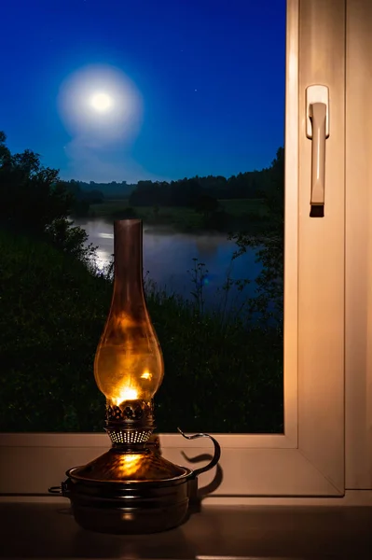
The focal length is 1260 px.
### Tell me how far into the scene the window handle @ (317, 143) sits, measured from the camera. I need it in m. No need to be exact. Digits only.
1.6

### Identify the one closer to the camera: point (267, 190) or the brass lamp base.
brass lamp base

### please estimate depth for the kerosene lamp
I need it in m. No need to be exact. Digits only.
1.5

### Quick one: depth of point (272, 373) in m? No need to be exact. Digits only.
1.7

